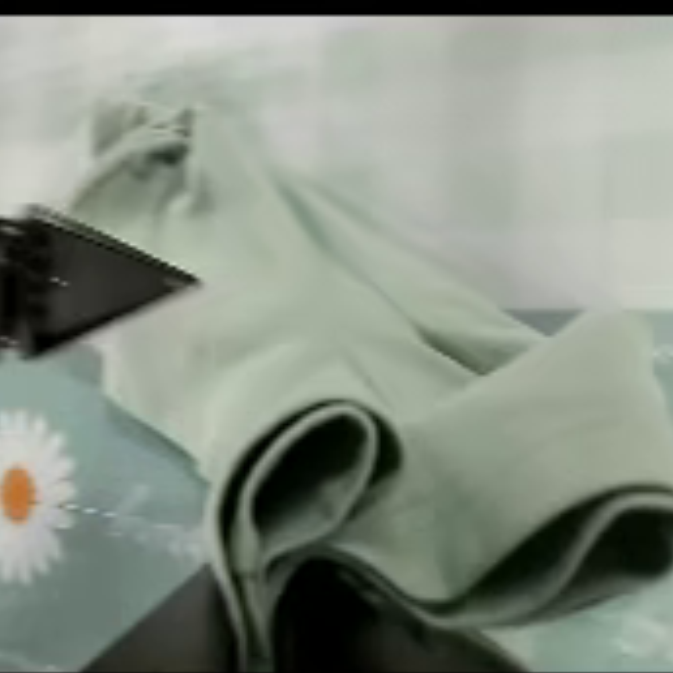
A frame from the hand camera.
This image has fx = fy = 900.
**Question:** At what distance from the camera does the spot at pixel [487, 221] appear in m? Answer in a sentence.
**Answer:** The camera sees the spot at pixel [487, 221] at a depth of 0.458 m.

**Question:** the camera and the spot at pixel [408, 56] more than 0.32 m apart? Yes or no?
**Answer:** Yes

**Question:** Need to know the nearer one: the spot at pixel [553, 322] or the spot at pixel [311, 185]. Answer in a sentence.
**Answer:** When the spot at pixel [553, 322] and the spot at pixel [311, 185] are compared by distance to the camera, the closer is the spot at pixel [553, 322].

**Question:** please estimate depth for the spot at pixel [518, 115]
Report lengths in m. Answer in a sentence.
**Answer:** In this image, the depth of the spot at pixel [518, 115] is roughly 0.458 m.

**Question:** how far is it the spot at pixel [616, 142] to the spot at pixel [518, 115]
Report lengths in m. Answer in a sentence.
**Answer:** The straight-line distance between the spot at pixel [616, 142] and the spot at pixel [518, 115] is 0.051 m.

